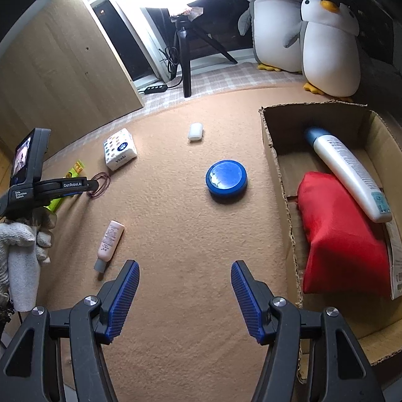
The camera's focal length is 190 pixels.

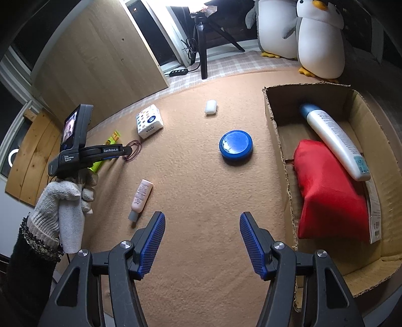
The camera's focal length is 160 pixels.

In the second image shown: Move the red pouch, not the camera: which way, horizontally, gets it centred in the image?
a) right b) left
b
